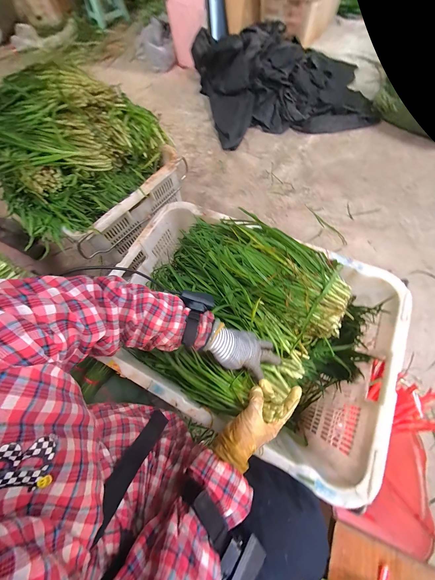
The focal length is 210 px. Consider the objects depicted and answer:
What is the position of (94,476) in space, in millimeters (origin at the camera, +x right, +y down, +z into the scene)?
(-125, 190, 209)

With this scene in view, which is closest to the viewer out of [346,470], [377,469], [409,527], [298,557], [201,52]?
[298,557]

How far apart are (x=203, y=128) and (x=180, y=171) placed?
30.71 inches

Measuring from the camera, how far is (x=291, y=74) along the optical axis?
48.94 inches

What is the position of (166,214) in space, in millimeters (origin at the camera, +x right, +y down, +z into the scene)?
(-151, -224, 607)

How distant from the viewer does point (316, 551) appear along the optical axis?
26.4cm

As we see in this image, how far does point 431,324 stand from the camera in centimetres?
80.6

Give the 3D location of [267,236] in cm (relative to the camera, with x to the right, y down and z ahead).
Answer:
(12.3, -13.2, 50.6)

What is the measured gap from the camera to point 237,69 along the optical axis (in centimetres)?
129.5

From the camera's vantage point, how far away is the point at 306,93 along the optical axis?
1264mm

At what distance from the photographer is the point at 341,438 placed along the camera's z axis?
45.4cm

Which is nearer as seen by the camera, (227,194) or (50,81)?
(50,81)

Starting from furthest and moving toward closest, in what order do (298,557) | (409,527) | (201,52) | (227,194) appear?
(201,52)
(227,194)
(409,527)
(298,557)

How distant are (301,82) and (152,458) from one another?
1899mm

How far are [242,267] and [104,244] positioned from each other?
1.643ft

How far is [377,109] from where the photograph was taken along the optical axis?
4.159ft

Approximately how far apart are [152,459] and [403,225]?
4.353ft

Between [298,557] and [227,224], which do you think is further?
[227,224]

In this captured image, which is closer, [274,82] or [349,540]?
[349,540]

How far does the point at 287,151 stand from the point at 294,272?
1083mm

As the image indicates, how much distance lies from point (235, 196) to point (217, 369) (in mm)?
957

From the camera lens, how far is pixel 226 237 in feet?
1.797

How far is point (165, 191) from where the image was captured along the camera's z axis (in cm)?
79.4
